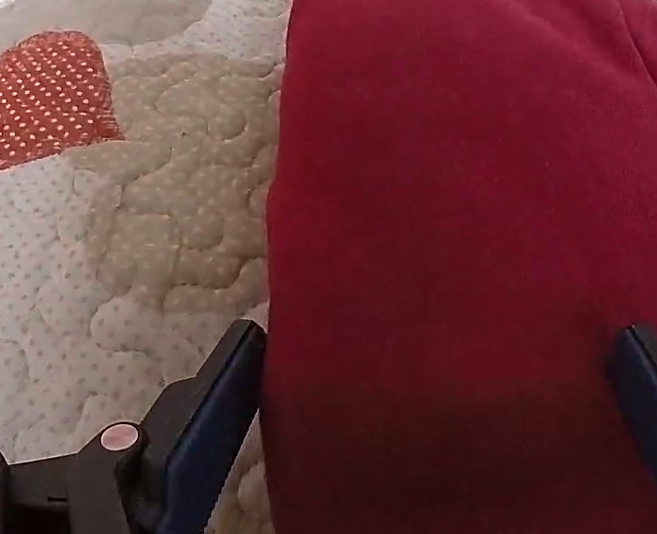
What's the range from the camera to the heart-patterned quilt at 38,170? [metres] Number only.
0.179
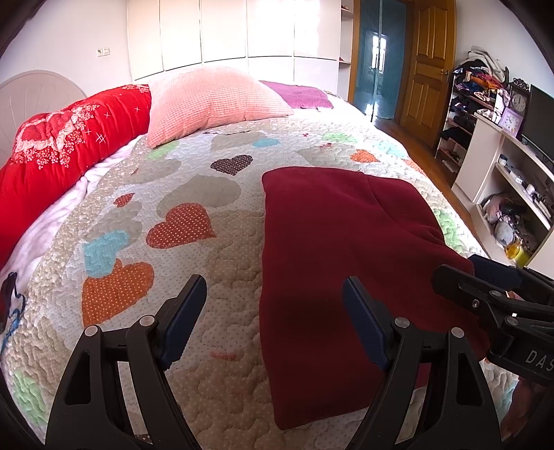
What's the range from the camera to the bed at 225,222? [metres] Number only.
0.265
